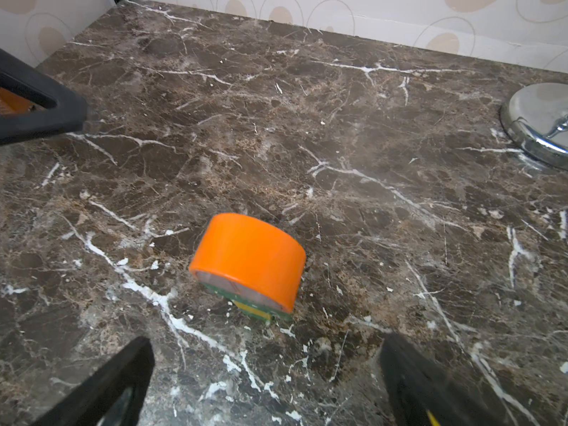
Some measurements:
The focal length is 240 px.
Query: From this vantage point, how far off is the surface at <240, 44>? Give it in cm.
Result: 46.7 centimetres.
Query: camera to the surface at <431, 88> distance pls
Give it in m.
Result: The depth is 0.413 metres.
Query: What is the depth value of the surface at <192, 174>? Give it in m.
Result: It's 0.324 metres away.
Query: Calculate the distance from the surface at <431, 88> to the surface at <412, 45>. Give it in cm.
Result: About 15.1 centimetres.
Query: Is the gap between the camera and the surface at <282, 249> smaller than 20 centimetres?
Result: Yes
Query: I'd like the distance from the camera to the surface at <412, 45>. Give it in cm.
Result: Roughly 50.0 centimetres from the viewpoint.
